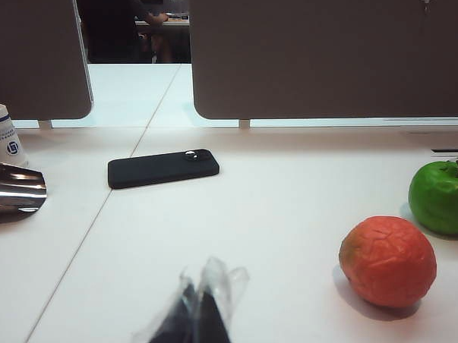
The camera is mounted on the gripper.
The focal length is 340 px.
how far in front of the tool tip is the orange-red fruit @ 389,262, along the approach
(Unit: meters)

0.133 m

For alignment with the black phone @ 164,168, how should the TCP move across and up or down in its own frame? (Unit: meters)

0.094 m left and 0.180 m down

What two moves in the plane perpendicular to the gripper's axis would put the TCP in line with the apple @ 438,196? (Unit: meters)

0.227 m right and 0.130 m down

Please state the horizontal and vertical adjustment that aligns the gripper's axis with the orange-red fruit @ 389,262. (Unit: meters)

0.130 m right and 0.118 m down

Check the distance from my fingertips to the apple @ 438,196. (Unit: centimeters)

35.5 cm

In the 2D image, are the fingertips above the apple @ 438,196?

no

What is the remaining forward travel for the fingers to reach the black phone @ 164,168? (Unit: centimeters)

38.3 cm

